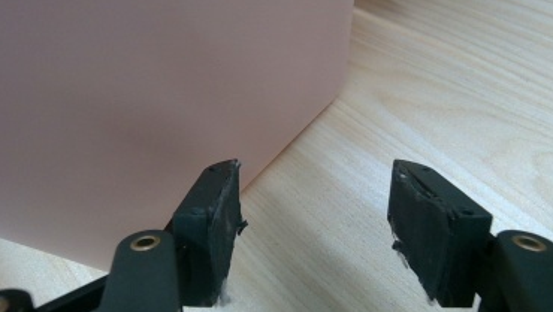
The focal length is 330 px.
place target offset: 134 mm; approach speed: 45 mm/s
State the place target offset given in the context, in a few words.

134 mm

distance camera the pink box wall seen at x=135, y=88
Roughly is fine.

8 centimetres

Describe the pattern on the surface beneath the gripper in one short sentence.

It has a pale, streaky wood grain.

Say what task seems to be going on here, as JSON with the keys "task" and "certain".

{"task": "unclear; an open gripper is near a surface and nothing is held", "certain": false}

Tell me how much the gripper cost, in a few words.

Can't tell from the photo.

